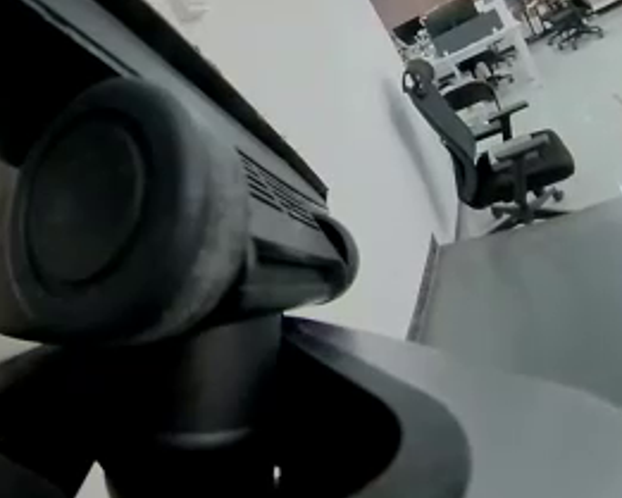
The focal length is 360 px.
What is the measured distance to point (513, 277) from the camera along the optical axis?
1494mm

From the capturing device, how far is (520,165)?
165.3cm

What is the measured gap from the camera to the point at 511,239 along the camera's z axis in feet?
5.496

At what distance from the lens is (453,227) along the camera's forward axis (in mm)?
2271

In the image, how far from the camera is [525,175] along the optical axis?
5.403 ft

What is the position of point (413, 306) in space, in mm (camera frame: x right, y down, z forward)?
(403, 230, 1512)

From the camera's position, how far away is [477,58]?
3.638m

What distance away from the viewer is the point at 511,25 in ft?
10.360

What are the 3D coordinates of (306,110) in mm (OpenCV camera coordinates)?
(-1, -431, 1101)

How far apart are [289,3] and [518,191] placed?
1.342 m

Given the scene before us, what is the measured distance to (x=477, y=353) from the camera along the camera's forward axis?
4.299 ft

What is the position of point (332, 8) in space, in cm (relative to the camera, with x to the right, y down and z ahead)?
(16.6, -114.0, 152.8)

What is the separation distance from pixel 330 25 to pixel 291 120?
0.755 m

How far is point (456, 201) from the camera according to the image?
2460 mm
